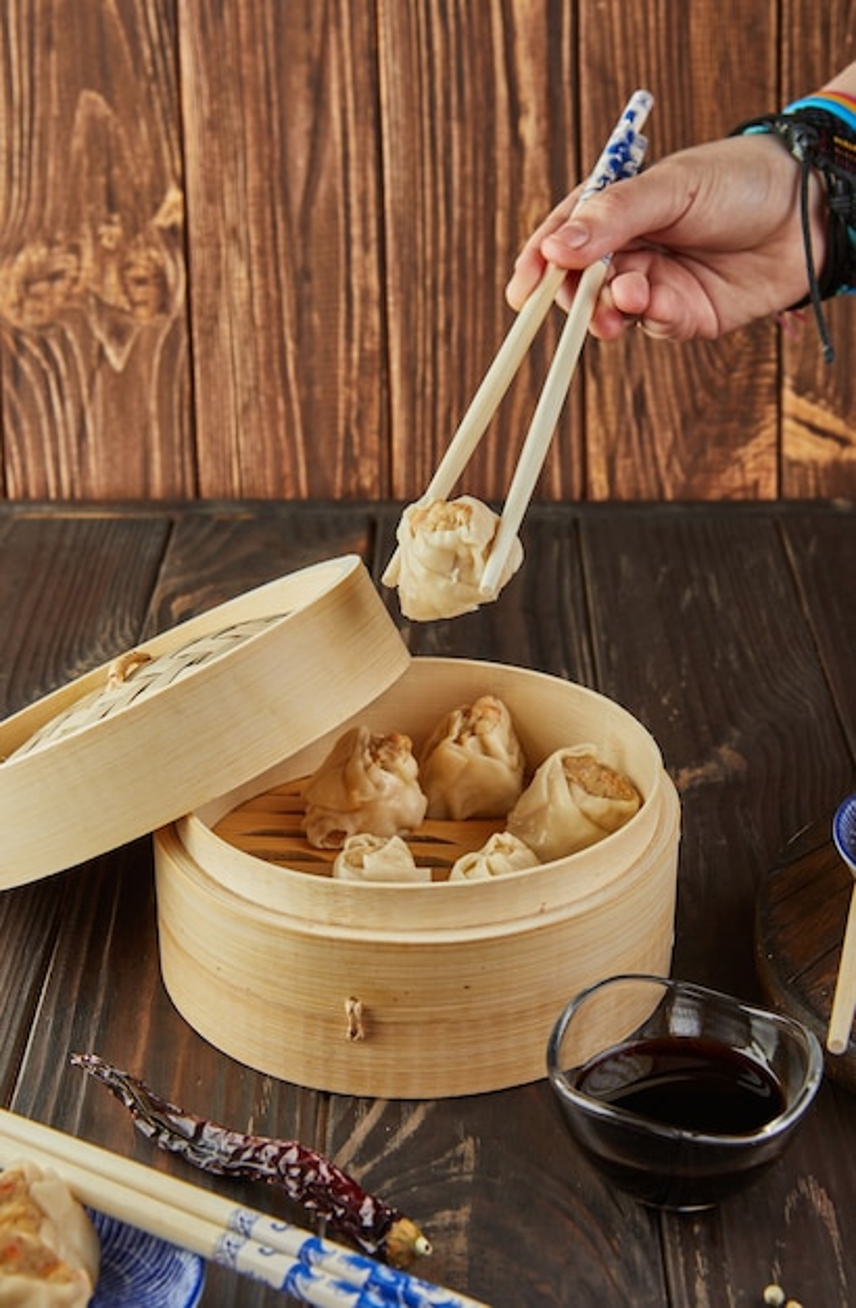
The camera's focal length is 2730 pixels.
The distance between the lens and the glass bowl is 96.1 centimetres.
The dried red chili pepper sits 97.5 centimetres from the camera.
Relative to the camera, the steamed dumpling in steamer located at x=573, y=803 sits at a depth of 110.6 centimetres.
Of the dumpling located at x=447, y=556 and point x=518, y=611, the camera is closer to the dumpling located at x=447, y=556.
In camera coordinates, the wooden chopstick located at x=516, y=349 has a depth of 109.6 centimetres.
The vector from the glass bowl located at x=679, y=1087 to the steamed dumpling in steamer located at x=573, y=803 has a length of 17.5 centimetres.
The picture puts point x=347, y=797 at a depth of 112.7 centimetres.
